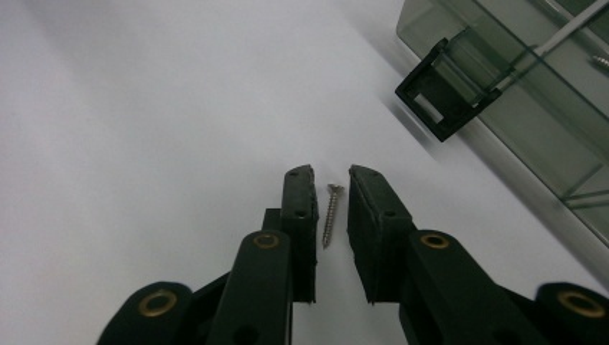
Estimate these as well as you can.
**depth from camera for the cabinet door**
no cabinet door in view

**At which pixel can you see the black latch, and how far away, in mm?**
(445, 97), 111 mm

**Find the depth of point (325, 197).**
123 mm

